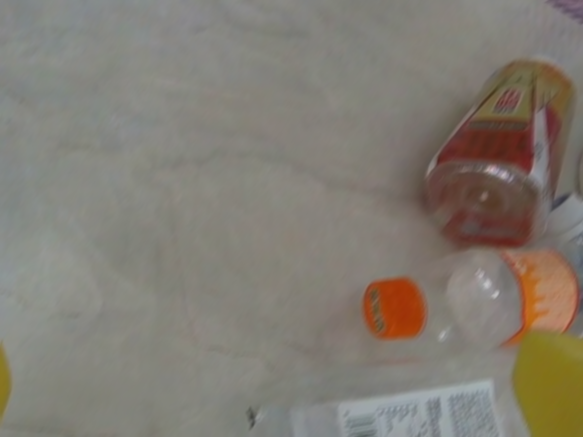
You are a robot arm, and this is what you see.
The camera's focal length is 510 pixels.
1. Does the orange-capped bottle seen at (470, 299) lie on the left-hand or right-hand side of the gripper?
Right
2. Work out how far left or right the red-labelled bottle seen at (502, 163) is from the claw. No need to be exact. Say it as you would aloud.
Fourteen centimetres right
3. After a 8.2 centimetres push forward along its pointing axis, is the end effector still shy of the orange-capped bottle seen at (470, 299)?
Yes
